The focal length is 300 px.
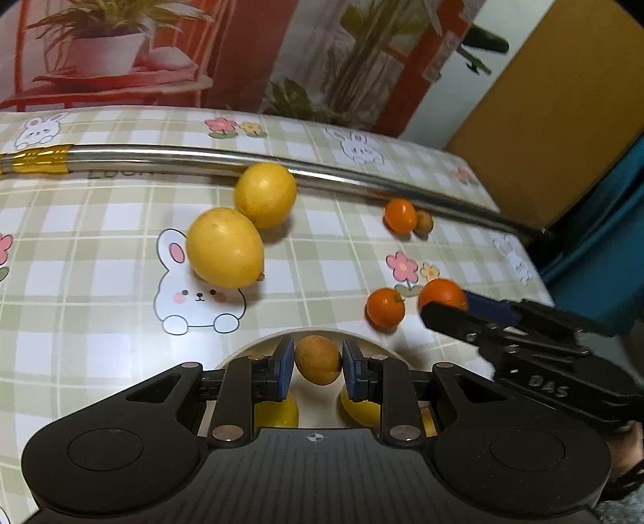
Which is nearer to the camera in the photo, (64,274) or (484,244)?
(64,274)

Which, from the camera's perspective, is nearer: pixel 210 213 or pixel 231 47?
pixel 210 213

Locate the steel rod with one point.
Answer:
(242, 161)

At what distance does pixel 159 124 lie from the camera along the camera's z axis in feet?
1.00

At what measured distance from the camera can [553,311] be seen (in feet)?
0.58

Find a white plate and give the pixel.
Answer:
(258,346)

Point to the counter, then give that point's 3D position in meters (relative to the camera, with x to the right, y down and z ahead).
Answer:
(101, 282), at (-0.166, 0.008, 0.189)

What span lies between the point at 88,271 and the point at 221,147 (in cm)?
20.7

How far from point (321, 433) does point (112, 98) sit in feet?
2.10

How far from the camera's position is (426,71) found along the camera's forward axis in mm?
572

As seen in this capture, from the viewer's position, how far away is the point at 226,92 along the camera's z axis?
0.51m

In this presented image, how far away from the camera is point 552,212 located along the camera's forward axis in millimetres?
526

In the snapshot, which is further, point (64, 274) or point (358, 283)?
point (358, 283)

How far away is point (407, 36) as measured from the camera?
1.568ft

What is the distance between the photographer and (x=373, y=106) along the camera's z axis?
63.2 centimetres

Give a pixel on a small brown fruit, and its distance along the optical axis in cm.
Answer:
[424, 222], 34.3 cm

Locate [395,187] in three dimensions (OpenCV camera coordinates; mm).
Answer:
(96, -104, 348)

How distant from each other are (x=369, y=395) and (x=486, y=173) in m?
0.65

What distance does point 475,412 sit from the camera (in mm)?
63

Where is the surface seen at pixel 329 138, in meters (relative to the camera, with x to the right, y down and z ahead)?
(0.018, -0.199, 0.414)

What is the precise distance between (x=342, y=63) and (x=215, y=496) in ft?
2.24
